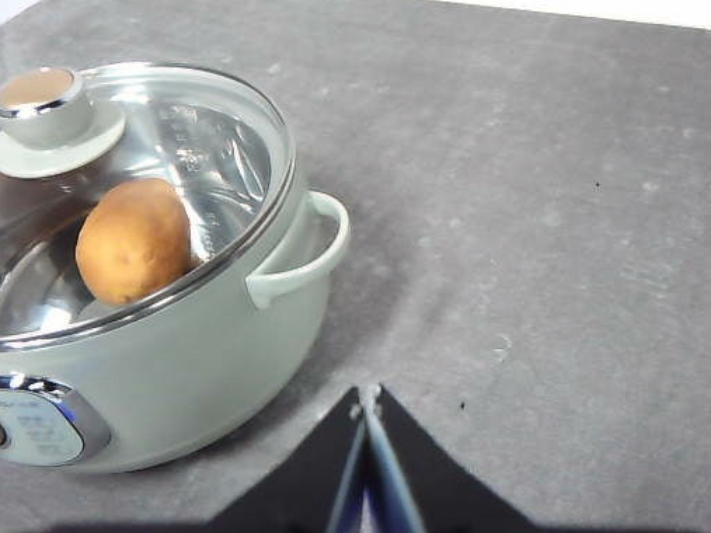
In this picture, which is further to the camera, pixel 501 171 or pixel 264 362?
pixel 501 171

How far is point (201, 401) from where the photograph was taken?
0.338m

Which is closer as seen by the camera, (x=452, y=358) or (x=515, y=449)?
(x=515, y=449)

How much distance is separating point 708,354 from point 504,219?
176 mm

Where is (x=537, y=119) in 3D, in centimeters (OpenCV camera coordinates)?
(16.9, -13.6, 58.8)

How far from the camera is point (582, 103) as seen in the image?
59.8 cm

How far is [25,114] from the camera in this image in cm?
32.0

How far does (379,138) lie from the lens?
1.956 ft

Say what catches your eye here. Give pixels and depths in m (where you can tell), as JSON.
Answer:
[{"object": "orange-brown potato", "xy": [133, 241], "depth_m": 0.365}, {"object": "lid", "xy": [104, 184]}, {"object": "pot", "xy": [188, 351], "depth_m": 0.313}]

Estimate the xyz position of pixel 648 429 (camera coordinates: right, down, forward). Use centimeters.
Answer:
(16.9, 9.4, 36.1)

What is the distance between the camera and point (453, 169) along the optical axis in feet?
1.809

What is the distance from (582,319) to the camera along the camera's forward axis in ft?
1.386

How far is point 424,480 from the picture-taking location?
0.089 metres

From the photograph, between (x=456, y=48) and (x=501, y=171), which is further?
(x=456, y=48)

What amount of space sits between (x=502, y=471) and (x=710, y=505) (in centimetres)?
10.7

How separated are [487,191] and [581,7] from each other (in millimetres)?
333

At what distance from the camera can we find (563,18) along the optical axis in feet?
2.361

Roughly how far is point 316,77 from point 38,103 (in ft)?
1.329
